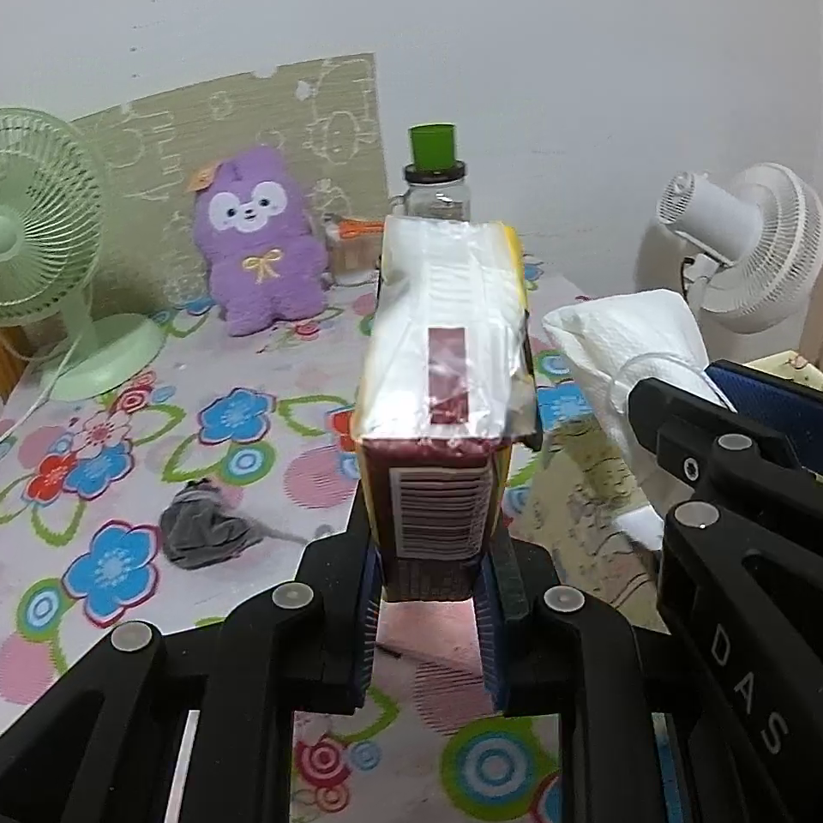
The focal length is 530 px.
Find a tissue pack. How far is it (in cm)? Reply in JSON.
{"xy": [446, 393], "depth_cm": 6.6}
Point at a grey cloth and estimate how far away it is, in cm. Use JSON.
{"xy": [202, 536], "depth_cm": 30.0}
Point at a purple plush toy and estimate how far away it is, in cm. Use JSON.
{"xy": [260, 249], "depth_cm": 55.7}
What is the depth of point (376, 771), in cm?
20.0
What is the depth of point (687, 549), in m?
0.066
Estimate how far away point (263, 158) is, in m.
0.599
